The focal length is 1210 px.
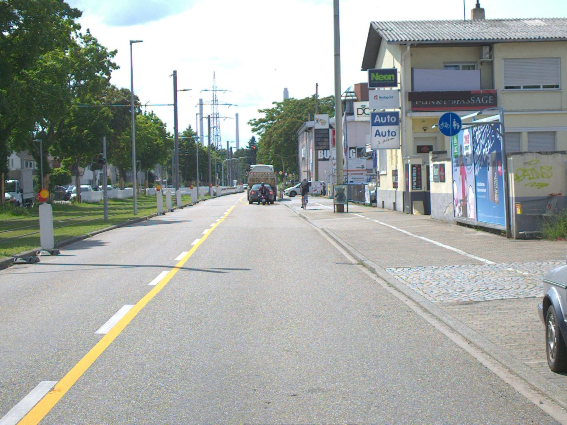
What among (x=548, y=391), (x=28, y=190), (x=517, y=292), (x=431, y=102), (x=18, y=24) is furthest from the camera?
(x=28, y=190)

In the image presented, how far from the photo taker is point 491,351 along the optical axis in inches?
440

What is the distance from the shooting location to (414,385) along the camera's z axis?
30.3 feet

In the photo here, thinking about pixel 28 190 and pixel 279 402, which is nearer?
pixel 279 402

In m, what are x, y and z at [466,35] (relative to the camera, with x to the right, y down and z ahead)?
(7.58, -7.29, 50.23)

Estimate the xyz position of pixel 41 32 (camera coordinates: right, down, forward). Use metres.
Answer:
(-10.66, -7.86, 53.43)

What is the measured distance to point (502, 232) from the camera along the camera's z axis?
29360 millimetres

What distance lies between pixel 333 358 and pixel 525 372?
5.52 feet

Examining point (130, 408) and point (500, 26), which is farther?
point (500, 26)

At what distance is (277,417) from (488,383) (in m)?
2.10

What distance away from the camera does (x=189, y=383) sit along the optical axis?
30.4ft

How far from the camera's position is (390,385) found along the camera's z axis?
9.23 meters

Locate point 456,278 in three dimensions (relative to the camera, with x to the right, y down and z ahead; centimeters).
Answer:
(264, 100, 1849)

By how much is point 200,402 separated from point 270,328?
4239mm

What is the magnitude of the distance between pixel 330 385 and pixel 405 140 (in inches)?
1676

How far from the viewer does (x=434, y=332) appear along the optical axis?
12530 millimetres

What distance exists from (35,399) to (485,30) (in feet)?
144

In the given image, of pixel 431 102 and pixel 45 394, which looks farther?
pixel 431 102

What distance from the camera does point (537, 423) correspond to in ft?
25.9

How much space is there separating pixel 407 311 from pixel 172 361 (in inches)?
191

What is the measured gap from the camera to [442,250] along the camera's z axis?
24.2 m

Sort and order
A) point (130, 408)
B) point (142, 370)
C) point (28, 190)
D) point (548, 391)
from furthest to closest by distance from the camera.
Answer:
point (28, 190), point (142, 370), point (548, 391), point (130, 408)

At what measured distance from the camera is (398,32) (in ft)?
166
